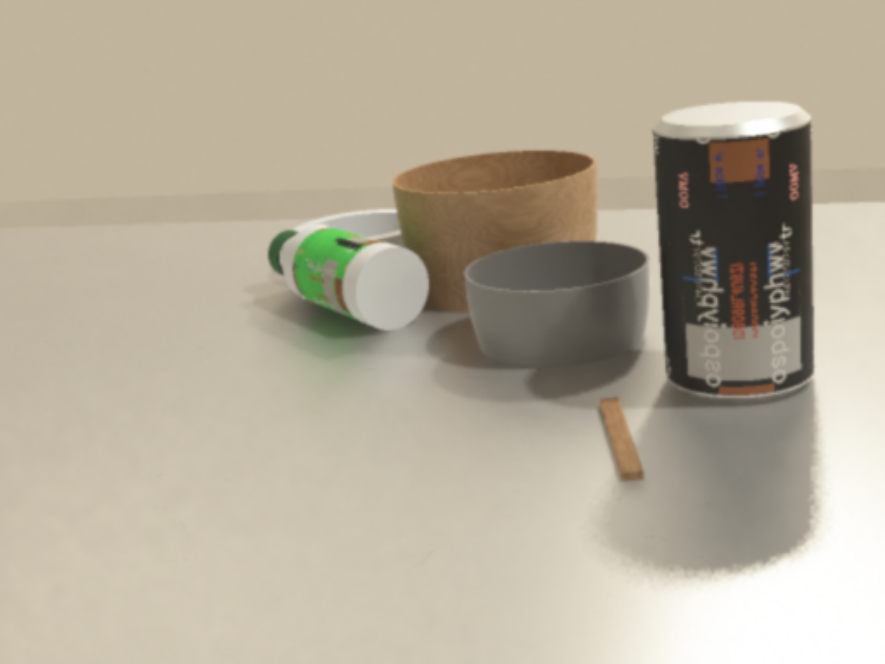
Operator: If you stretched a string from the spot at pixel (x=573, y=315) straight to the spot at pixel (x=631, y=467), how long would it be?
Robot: Roughly 0.131 m
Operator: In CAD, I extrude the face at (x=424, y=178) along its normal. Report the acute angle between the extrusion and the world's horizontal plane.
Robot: Roughly 2°
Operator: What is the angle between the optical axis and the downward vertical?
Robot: Roughly 72°
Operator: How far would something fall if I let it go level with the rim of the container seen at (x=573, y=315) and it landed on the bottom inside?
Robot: Roughly 0.037 m
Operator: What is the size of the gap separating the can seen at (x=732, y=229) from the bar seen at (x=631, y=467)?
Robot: Roughly 0.027 m
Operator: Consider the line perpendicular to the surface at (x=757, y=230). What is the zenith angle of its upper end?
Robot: Roughly 90°
